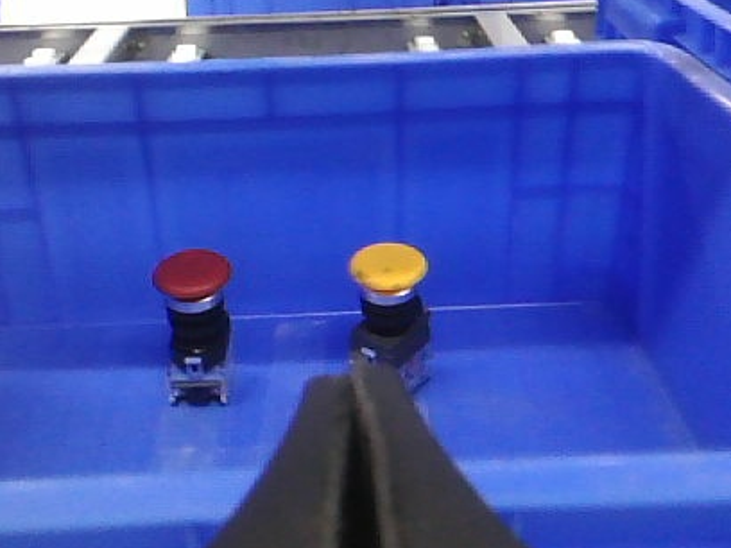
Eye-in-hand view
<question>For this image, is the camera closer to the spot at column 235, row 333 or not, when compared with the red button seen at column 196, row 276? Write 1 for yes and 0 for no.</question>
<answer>0</answer>
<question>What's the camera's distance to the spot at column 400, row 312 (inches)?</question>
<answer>17.3 in, roughly.</answer>
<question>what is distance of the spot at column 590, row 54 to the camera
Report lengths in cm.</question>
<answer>Somewhere near 46.1 cm.</answer>
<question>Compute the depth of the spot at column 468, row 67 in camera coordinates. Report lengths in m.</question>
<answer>That's 0.459 m.</answer>
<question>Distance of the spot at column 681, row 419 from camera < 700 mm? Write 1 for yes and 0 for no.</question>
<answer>1</answer>
